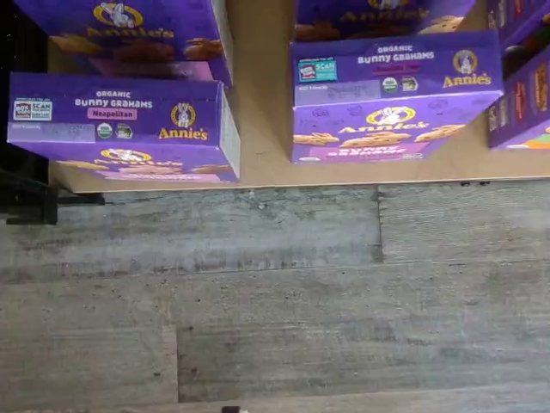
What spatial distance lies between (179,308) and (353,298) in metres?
0.200

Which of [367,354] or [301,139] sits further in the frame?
[367,354]

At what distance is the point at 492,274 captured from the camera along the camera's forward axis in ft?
1.950

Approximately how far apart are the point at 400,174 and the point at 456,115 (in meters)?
0.163

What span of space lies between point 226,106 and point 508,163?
0.318 meters

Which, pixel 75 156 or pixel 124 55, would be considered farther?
pixel 124 55

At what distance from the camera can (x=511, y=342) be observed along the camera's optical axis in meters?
0.586

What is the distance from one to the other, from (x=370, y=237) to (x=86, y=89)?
36.5 centimetres

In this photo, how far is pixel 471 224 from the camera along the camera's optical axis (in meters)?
0.601

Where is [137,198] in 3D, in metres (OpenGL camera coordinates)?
(-0.171, 0.021, -0.610)

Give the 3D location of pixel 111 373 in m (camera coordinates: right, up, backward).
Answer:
(-0.193, -0.178, -0.588)

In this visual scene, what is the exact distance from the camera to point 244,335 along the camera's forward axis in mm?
589

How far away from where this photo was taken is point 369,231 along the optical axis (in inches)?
23.67

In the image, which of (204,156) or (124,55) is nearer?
(204,156)

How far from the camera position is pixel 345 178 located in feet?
1.776

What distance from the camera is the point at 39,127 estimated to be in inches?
13.25

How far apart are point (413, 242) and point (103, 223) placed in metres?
0.361

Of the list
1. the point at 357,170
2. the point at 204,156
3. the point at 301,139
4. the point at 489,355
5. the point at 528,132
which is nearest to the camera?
the point at 204,156

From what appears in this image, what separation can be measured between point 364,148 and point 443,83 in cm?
13.0

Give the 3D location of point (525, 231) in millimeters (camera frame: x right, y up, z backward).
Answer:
(279, -17, -600)

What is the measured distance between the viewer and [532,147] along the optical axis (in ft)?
1.676

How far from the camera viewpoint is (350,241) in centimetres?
60.0

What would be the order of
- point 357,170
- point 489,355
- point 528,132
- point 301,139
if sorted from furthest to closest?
point 489,355
point 357,170
point 528,132
point 301,139
